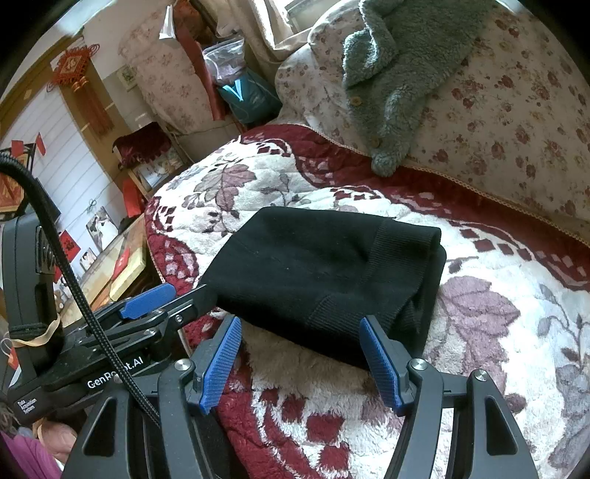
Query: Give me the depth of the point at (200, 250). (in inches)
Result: 16.9 in.
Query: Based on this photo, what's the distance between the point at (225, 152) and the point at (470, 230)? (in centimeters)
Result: 64.5 cm.
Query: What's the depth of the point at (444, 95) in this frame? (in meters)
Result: 0.266 m.
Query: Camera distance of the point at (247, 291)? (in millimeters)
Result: 193 mm.
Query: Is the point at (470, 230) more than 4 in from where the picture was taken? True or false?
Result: True.
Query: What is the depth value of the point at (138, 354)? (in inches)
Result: 3.3 in.
